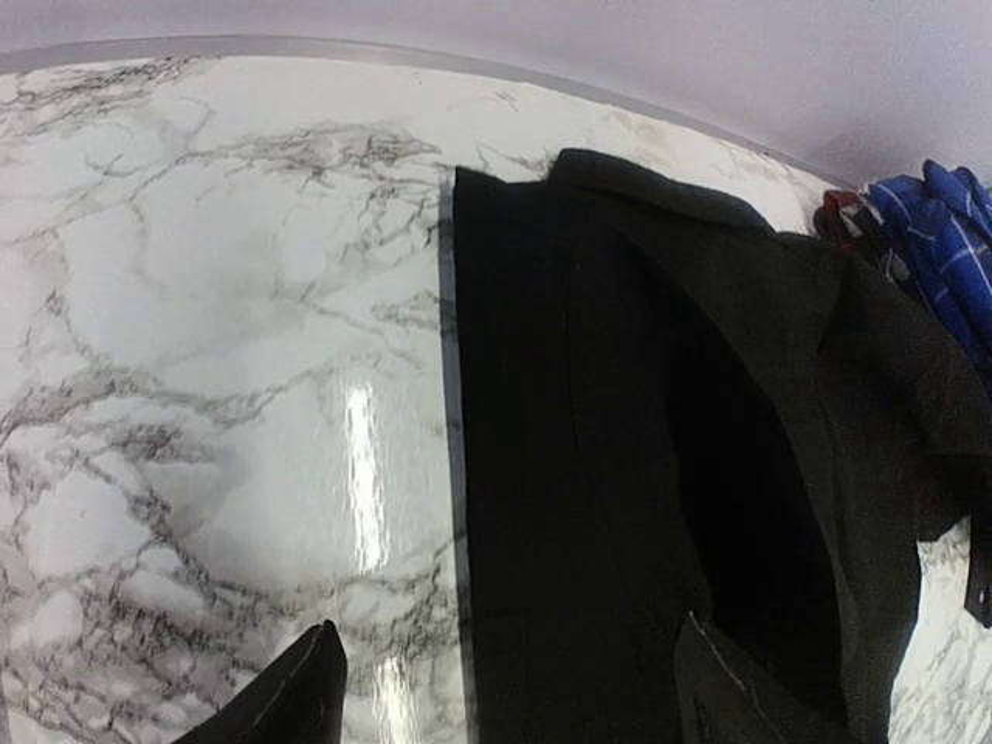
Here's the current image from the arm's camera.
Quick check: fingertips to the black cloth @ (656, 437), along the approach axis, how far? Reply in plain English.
Measured along the approach axis, the fingertips are short of the black cloth @ (656, 437) by 0.156 m.

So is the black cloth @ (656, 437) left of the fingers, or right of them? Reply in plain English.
Relative to the end effector, the black cloth @ (656, 437) falls on the right.

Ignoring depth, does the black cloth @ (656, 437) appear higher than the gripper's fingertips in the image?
Yes.

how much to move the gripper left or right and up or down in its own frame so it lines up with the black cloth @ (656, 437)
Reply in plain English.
The sideways and vertical offset from the gripper's axis to the black cloth @ (656, 437) is 0.073 m right and 0.043 m down.

